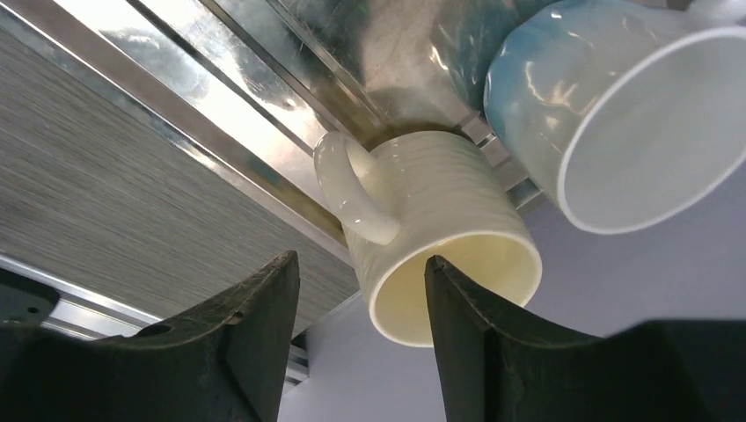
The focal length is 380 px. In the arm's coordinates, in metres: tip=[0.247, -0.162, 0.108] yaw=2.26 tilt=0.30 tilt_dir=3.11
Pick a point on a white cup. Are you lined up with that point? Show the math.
White cup: pixel (415, 197)
Where the gripper would land: (350, 225)
Error right in the picture ≈ 0.035 m
Error up in the picture ≈ 0.000 m
Picture right, in the arm's axes = (cos(yaw), sin(yaw)) = (cos(2.26), sin(2.26)) = (-0.636, 0.772)
Picture up, in the arm's axes = (-sin(yaw), cos(yaw)) = (-0.772, -0.636)
Move = error right × picture right + error up × picture up = 0.035 × (-0.636, 0.772) + 0.000 × (-0.772, -0.636) = (-0.022, 0.027) m
Target = tip + move = (0.247, -0.162) + (-0.022, 0.027) = (0.225, -0.135) m
Length of the move = √((-0.022)² + 0.027²) = 0.035 m
Lined up (within 0.02 m)? 0.035 ≥ 0.02, so no
